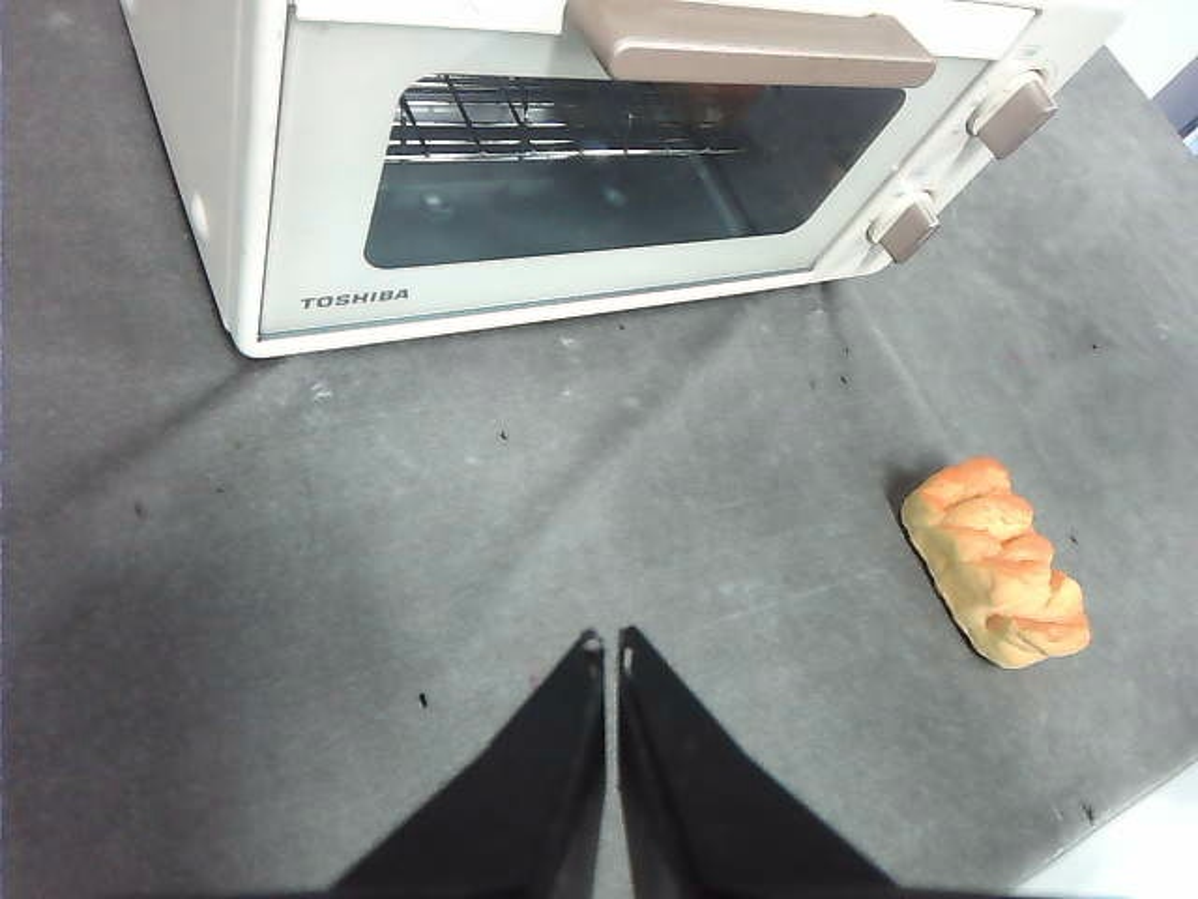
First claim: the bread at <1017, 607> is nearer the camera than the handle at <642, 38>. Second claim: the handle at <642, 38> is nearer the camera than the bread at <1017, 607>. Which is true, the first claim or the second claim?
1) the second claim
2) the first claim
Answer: 1) the second claim
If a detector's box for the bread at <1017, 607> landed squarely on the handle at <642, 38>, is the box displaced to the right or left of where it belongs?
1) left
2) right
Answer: 1) left
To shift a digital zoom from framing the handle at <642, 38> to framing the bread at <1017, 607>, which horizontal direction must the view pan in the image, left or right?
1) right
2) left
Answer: 1) right
